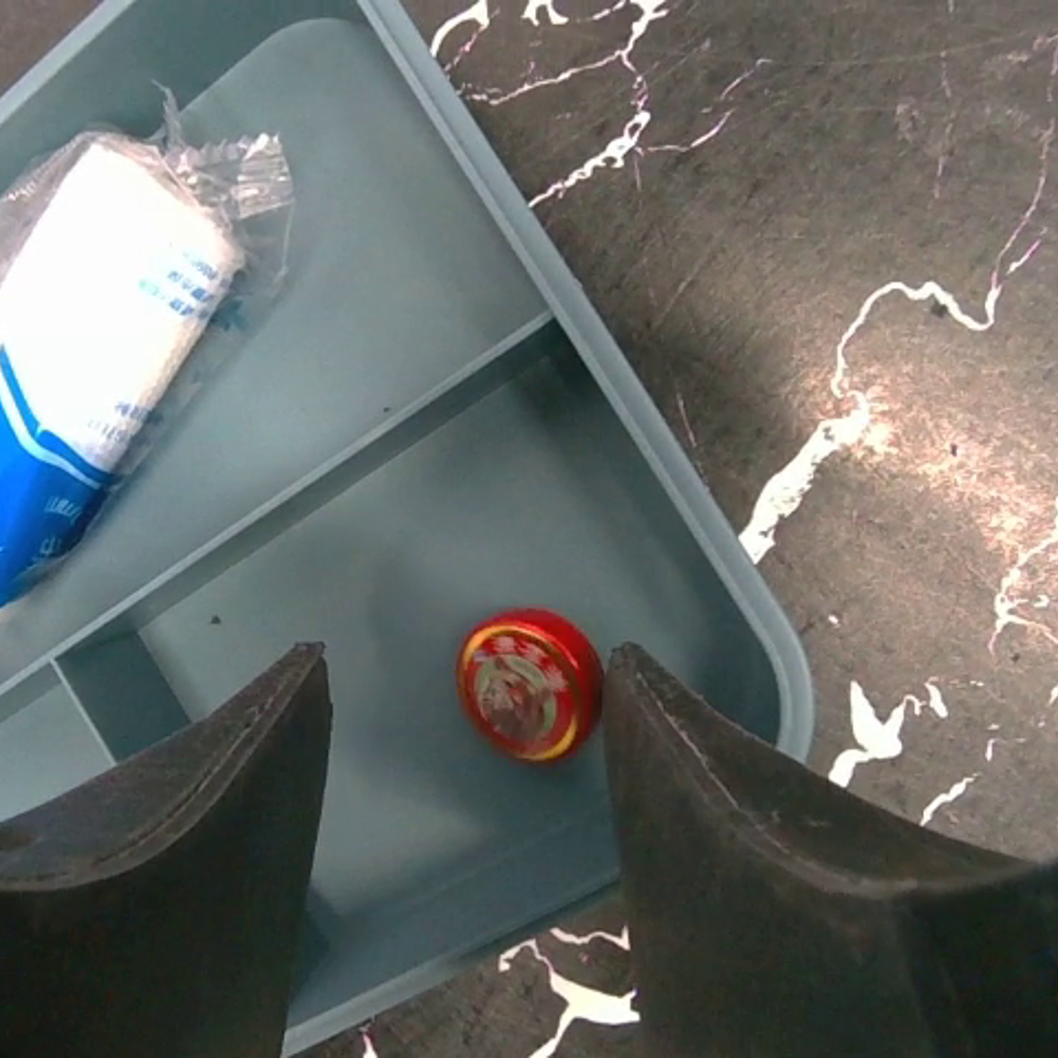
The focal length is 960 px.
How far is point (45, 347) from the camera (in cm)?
15.1
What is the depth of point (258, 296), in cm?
17.1
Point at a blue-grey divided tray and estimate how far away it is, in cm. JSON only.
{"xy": [417, 472], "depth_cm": 16.9}
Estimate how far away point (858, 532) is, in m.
0.15
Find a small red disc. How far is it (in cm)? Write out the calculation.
Location: (530, 660)
Edge pixels: (530, 609), (530, 761)
Size in pixels = 761 - 609 = 152 px
Real size ≈ 2.6 cm
Depth = focal length · real size / size in pixels = 960 · 2.6 / 152 = 16.4 cm
